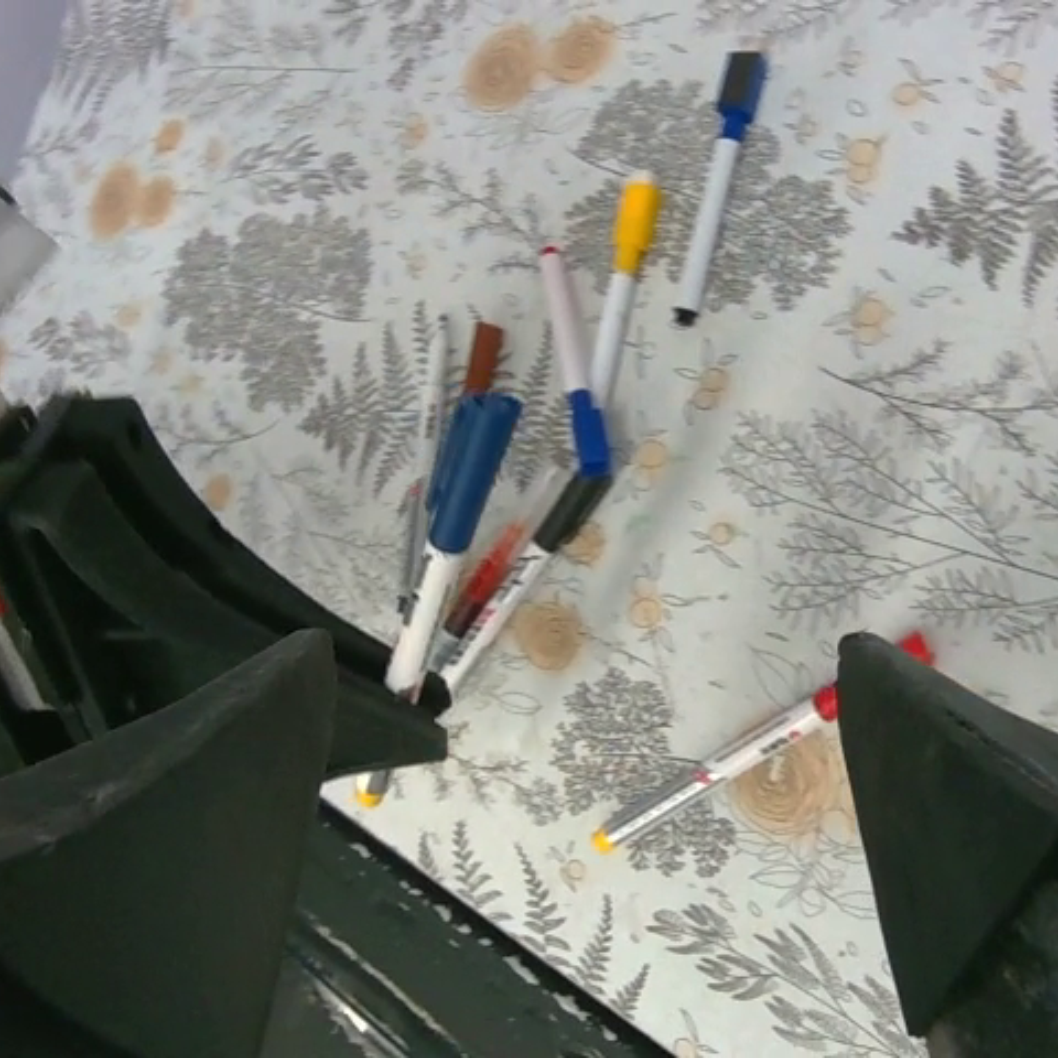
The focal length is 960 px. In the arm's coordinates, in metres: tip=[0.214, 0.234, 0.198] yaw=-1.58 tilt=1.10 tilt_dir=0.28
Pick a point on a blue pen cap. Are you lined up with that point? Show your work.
Blue pen cap: at (494, 413)
Going straight down, the gripper lands at: (879, 664)
Offset right in the picture ~ -0.047 m
Offset up in the picture ~ 0.055 m
Picture right, in the arm's axes = (cos(yaw), sin(yaw)) = (cos(-1.58), sin(-1.58)) = (-0.009, -1.000)
Picture up, in the arm's axes = (-sin(yaw), cos(yaw)) = (1.000, -0.009)
Move = offset right * picture right + offset up * picture up = -0.047 * (-0.009, -1.000) + 0.055 * (1.000, -0.009) = (0.055, 0.047) m
Goal = tip + move = (0.214, 0.234) + (0.055, 0.047) = (0.269, 0.281) m
Distance to move = sqrt(0.055**2 + 0.047**2) = 0.072 m
Lined up (within 0.02 m)? 0.072 >= 0.02, so no
